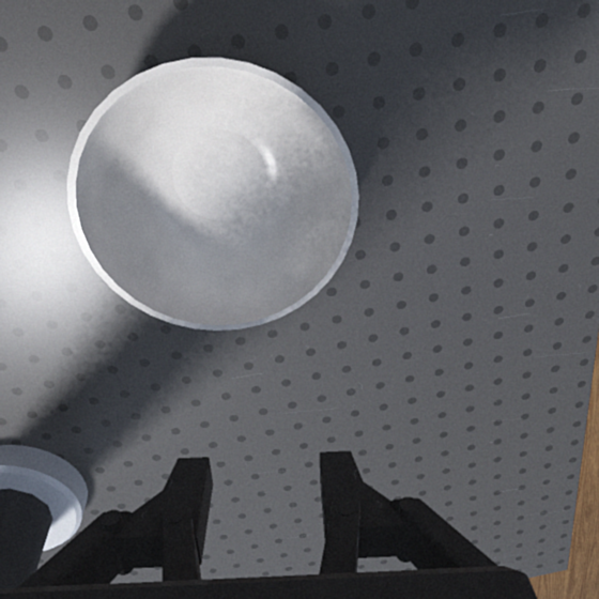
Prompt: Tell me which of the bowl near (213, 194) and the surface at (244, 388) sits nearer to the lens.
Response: The bowl near (213, 194) sits closer.

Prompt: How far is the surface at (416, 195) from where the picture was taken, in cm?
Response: Maybe 29 centimetres.

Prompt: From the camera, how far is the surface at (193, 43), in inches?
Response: 9 inches.

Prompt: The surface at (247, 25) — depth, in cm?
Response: Somewhere near 24 centimetres.

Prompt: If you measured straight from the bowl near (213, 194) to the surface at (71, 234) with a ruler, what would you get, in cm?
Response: Around 8 centimetres, point to point.

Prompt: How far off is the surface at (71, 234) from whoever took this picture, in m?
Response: It's about 0.28 metres away.

